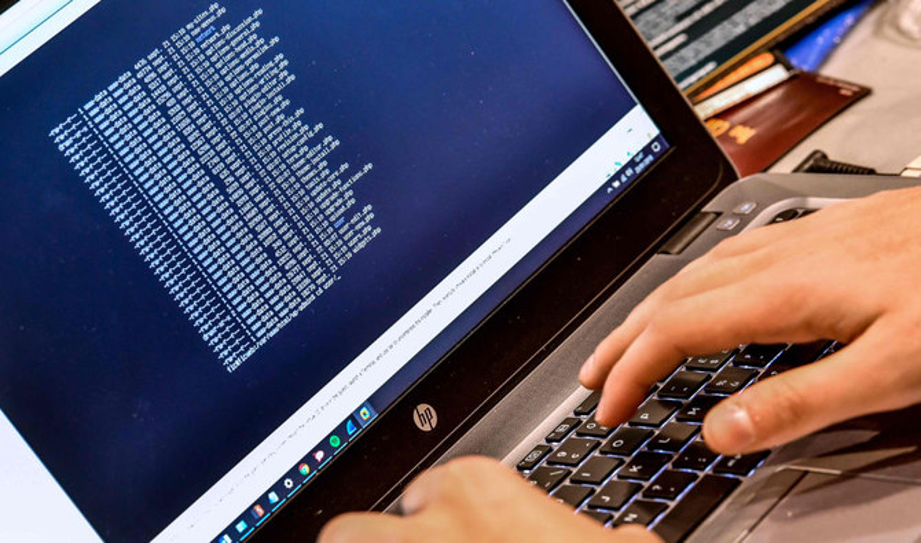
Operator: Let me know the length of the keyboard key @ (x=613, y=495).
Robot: about 0.6 inches
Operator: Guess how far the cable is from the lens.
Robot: about 21.7 inches
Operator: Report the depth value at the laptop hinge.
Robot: about 20.4 inches
